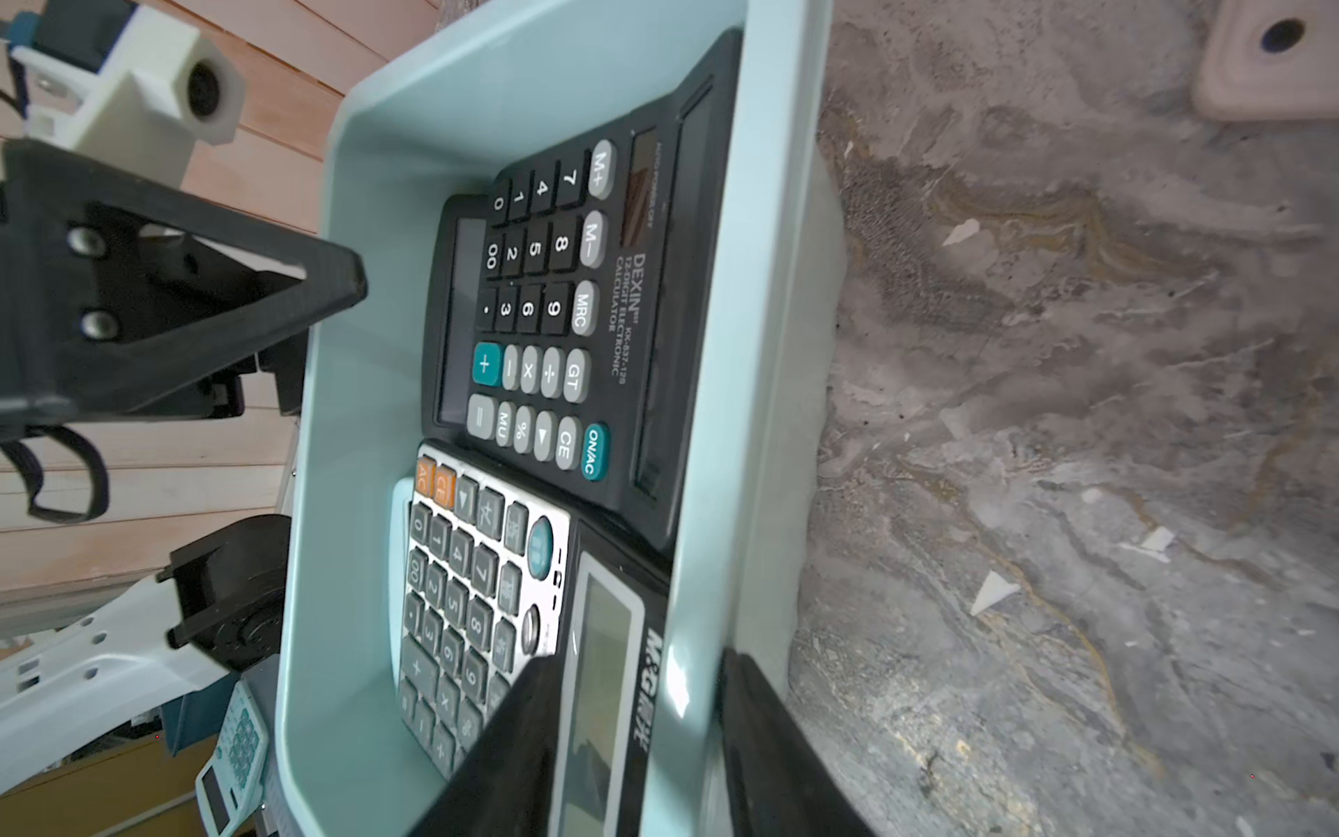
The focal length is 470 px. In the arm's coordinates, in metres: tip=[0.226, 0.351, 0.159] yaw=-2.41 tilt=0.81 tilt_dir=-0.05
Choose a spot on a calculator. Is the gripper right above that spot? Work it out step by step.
Calculator: at (569, 289)
Spot straight below the gripper: (648, 677)
Error right in the picture ≈ -0.056 m
Error up in the picture ≈ 0.095 m
Picture right, in the arm's axes = (cos(yaw), sin(yaw)) = (cos(-2.41), sin(-2.41)) = (-0.744, -0.668)
Picture up, in the arm's axes = (-sin(yaw), cos(yaw)) = (0.668, -0.744)
Move = error right × picture right + error up × picture up = -0.056 × (-0.744, -0.668) + 0.095 × (0.668, -0.744) = (0.105, -0.033) m
New position = tip + move = (0.226, 0.351) + (0.105, -0.033) = (0.331, 0.318) m
Length of the move = √(0.105² + (-0.033)²) = 0.110 m
Lined up (within 0.02 m)? 0.110 ≥ 0.02, so no
